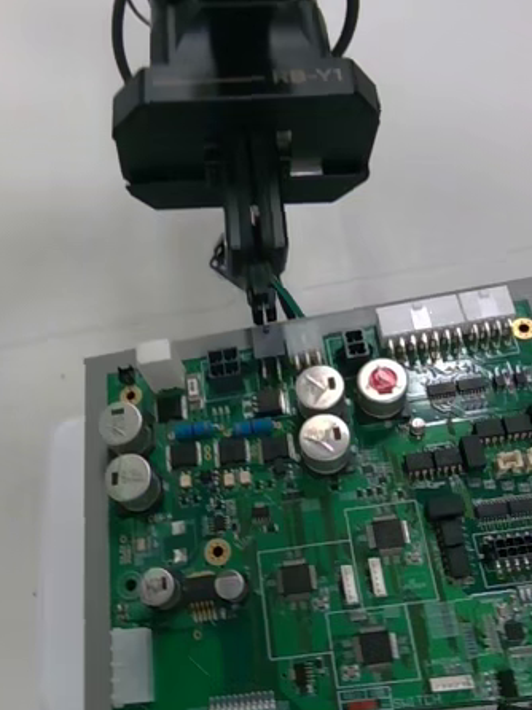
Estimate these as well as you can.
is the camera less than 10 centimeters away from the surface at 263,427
no
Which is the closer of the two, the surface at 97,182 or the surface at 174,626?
surface at 174,626
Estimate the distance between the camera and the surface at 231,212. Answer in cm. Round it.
27
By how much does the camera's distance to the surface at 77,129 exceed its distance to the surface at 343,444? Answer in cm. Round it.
37
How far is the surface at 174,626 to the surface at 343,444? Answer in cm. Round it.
9
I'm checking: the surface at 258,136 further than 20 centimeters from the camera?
yes
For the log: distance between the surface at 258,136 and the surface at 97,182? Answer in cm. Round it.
30
